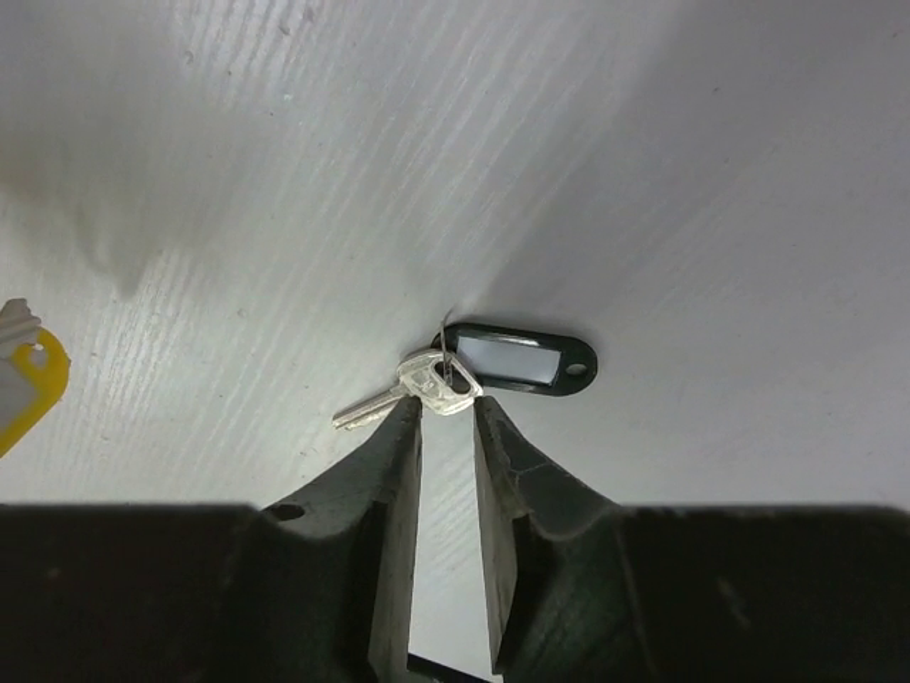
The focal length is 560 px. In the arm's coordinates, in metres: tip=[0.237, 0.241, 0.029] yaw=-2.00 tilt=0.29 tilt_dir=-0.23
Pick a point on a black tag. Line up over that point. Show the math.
Black tag: at (519, 359)
Going straight down, the gripper lands at: (452, 362)
Error right in the picture: about 0.020 m
Error up in the picture: about 0.000 m
Picture right, in the arm's axes = (cos(yaw), sin(yaw)) = (cos(-2.00), sin(-2.00)) = (-0.416, -0.909)
Picture up, in the arm's axes = (-sin(yaw), cos(yaw)) = (0.909, -0.416)
Move = error right * picture right + error up * picture up = 0.020 * (-0.416, -0.909) + 0.000 * (0.909, -0.416) = (-0.008, -0.018) m
Goal = tip + move = (0.237, 0.241) + (-0.008, -0.018) = (0.229, 0.223) m
Length of the move = sqrt((-0.008)^2 + (-0.018)^2) = 0.01970 m
Lined up to begin with (within 0.02 m)? 0.01970 < 0.02, so yes
